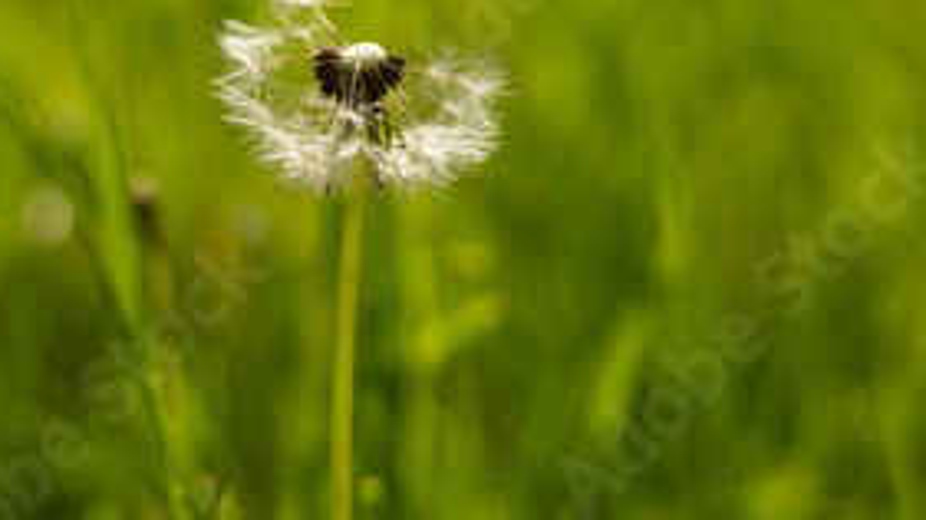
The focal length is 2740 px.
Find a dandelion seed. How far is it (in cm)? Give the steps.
Location: (354, 103)
Edge pixels: (229, 64), (495, 143)
Span in the image = sqrt((495 - 229)^2 + (143 - 64)^2) = 277 px
True span: about 3.8 cm
Depth = focal length * true span / span in the image = 2740 * 3.8 / 277 = 37.6 cm
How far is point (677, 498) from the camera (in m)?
0.538
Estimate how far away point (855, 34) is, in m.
0.684
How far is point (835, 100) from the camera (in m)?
0.669
